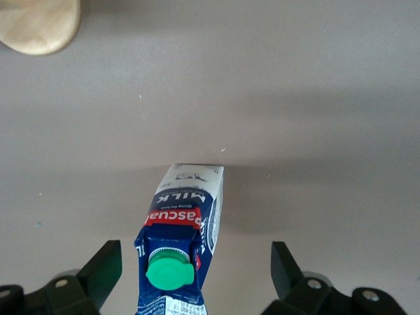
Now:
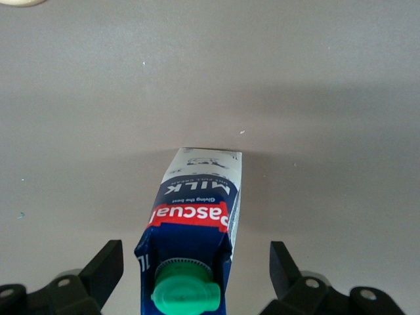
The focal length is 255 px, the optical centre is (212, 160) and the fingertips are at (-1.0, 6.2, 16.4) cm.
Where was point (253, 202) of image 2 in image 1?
[236, 207]
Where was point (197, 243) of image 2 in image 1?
[178, 237]
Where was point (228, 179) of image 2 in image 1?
[205, 190]
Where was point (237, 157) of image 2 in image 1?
[219, 171]
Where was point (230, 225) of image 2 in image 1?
[210, 226]
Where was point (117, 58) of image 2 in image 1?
[118, 92]
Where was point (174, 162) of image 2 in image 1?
[166, 176]
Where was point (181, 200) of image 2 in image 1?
[167, 207]
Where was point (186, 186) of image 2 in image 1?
[172, 196]
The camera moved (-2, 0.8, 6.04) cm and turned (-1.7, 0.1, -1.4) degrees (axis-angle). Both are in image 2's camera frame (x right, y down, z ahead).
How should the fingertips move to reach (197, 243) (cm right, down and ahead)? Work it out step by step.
In image 1: (178, 237)
Lens distortion: small
With the camera's turn undone = (178, 237) rotated by (1.7, -0.1, 1.4) degrees = (176, 228)
Parallax in x = 176 - 197 = -21 px
Pixels from centre = 176 - 212 = -36 px
Depth = (focal length * move right - pixels from centre * move ahead) / parallax = (255 * (-2) - (-36) * 6.04) / (-21) = (-510 - (-217.44)) / (-21) = -292.56 / (-21) = 13.9 cm
Right of the camera = (x - centre x) * depth / focal length = (197 - 212) * 13.9 / 255 = -0.8 cm
Down from the camera = (y - centre y) * depth / focal length = (243 - 160) * 13.9 / 255 = 4.5 cm
Offset = (right, down, depth) - fingertips = (-0.8, 4.5, 13.9) - (-1.0, 6.2, 16.4) = (0.2, -1.7, -2.5) cm
Is that point where the fingertips would close? no
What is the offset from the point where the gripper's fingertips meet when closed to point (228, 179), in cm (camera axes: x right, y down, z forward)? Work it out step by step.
In image 1: (205, 190)
Lens distortion: small
With the camera's turn undone = (205, 190) rotated by (1.7, -0.1, 1.4) degrees = (204, 182)
Parallax in x = 204 - 228 = -24 px
Pixels from centre = 204 - 212 = -8 px
Depth = (focal length * move right - pixels from centre * move ahead) / parallax = (255 * (-2) - (-8) * 6.04) / (-24) = (-510 - (-48.32)) / (-24) = -461.68 / (-24) = 19.2 cm
Right of the camera = (x - centre x) * depth / focal length = (228 - 212) * 19.2 / 255 = 1.2 cm
Down from the camera = (y - centre y) * depth / focal length = (179 - 160) * 19.2 / 255 = 1.4 cm
Offset = (right, down, depth) - fingertips = (1.2, 1.4, 19.2) - (-1.0, 6.2, 16.4) = (2.2, -4.8, 2.8) cm
Is that point where the fingertips would close? no
